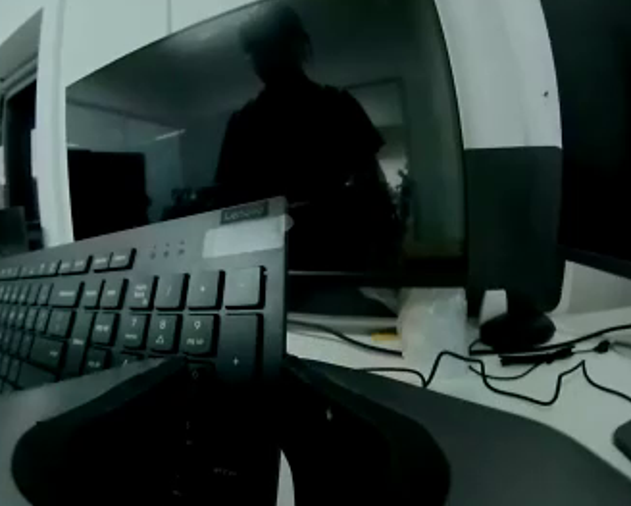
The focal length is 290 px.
Comparing the spot at pixel x=387, y=89 with the spot at pixel x=212, y=172, the object at greater depth is the spot at pixel x=212, y=172.
The picture puts the spot at pixel x=316, y=10 at a depth of 27.9 cm.
Measured from the camera, the spot at pixel x=374, y=276 is 33.1 cm away.
The offset in depth of the spot at pixel x=56, y=154 relative to the spot at pixel x=381, y=185 is 32.0 cm.
The segment joining the spot at pixel x=316, y=10 and the spot at pixel x=212, y=172 has a length of 23.6 cm.
